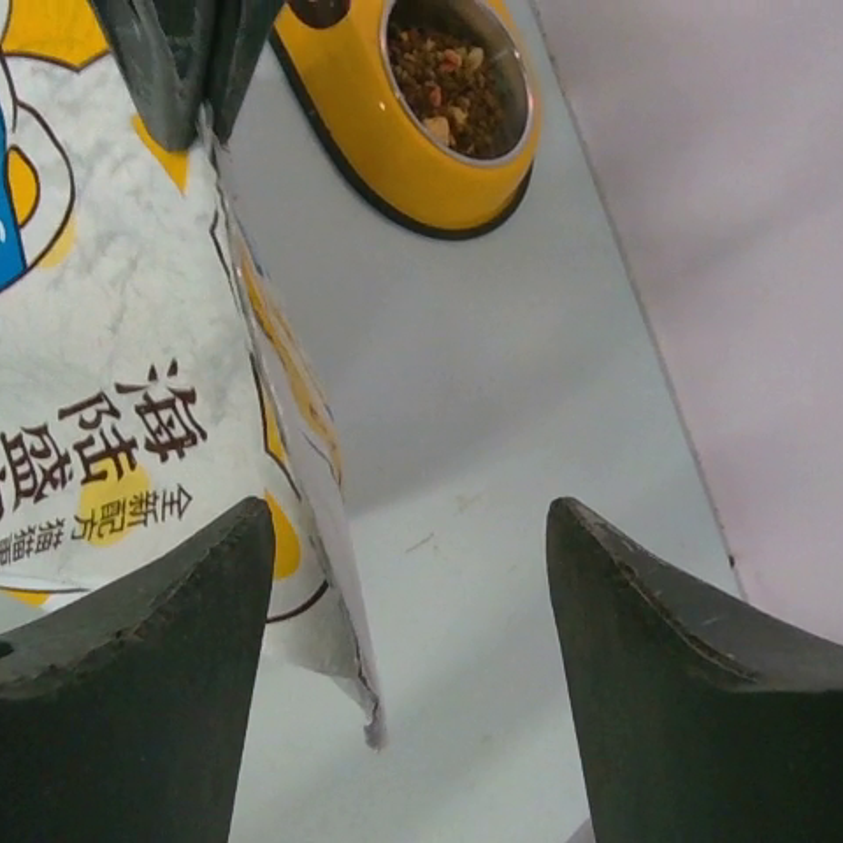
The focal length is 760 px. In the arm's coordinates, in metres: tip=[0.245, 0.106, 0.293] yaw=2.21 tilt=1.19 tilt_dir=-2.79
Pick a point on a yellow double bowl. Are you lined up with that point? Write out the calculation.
Yellow double bowl: pixel (448, 194)
Spot straight below the gripper: (325, 524)
Error right in the image: about 0.217 m
Error up in the image: about 0.255 m
Image right, in the arm's axes = (cos(yaw), sin(yaw)) = (cos(2.21), sin(2.21)) = (-0.597, 0.803)
Image up, in the arm's axes = (-sin(yaw), cos(yaw)) = (-0.803, -0.597)
Move = error right * image right + error up * image up = 0.217 * (-0.597, 0.803) + 0.255 * (-0.803, -0.597) = (-0.334, 0.022) m
Target = tip + move = (0.245, 0.106) + (-0.334, 0.022) = (-0.089, 0.128) m
Distance to move = sqrt((-0.334)^2 + 0.022^2) = 0.335 m
Lined up (within 0.02 m)? 0.335 >= 0.02, so no
